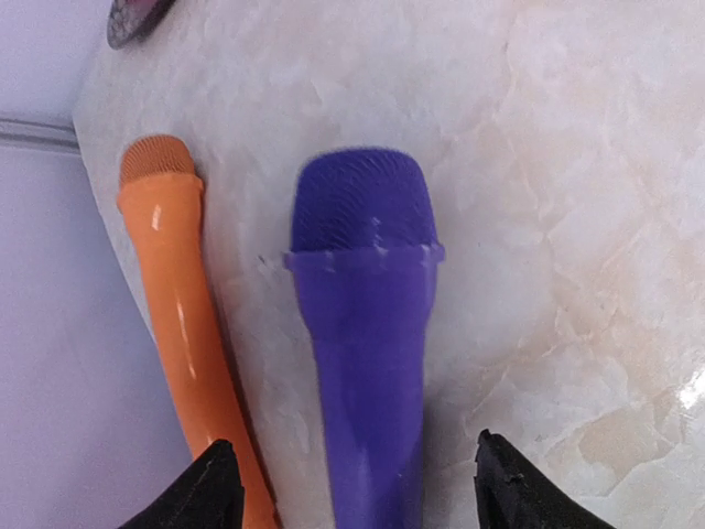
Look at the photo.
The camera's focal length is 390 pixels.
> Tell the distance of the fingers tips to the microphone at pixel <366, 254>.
5.4 centimeters.
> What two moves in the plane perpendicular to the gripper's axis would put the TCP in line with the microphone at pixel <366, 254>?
0.2 centimeters to the right / 4.6 centimeters up.
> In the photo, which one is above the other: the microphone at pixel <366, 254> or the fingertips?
The microphone at pixel <366, 254>.
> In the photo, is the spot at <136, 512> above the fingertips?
No.
